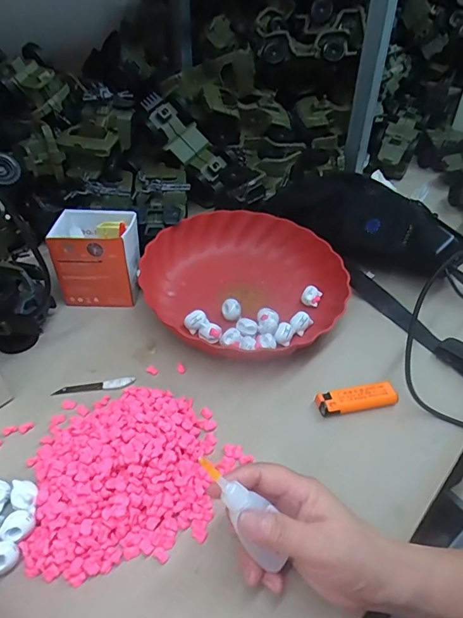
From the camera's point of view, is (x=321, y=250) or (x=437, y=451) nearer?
(x=437, y=451)

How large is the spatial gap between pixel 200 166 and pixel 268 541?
581mm

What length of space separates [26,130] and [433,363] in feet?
1.980

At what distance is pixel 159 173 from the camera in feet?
2.331

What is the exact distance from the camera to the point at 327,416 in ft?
1.388

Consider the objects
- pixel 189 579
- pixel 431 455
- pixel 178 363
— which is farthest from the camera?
pixel 178 363

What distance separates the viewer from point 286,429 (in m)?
0.409

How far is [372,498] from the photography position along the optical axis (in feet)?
1.207

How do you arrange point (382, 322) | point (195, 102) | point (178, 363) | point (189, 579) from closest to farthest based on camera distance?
1. point (189, 579)
2. point (178, 363)
3. point (382, 322)
4. point (195, 102)

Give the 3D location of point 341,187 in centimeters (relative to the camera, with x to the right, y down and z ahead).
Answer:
(15.1, -16.8, 59.6)

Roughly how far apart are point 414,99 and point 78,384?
100.5 centimetres

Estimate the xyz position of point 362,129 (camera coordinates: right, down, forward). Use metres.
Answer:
(0.237, -0.323, 0.781)

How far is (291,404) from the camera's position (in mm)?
430

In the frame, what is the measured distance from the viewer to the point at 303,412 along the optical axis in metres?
0.425

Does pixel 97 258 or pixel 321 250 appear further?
pixel 321 250

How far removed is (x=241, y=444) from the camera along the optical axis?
1.295 ft

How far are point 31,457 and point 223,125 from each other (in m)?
0.623

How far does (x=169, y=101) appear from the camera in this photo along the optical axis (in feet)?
2.310

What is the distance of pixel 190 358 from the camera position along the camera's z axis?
0.472 m

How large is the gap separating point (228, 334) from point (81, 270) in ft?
0.621

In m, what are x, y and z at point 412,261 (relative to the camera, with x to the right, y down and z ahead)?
(0.235, -0.062, 0.564)

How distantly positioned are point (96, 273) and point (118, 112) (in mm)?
328

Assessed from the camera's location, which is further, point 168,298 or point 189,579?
point 168,298
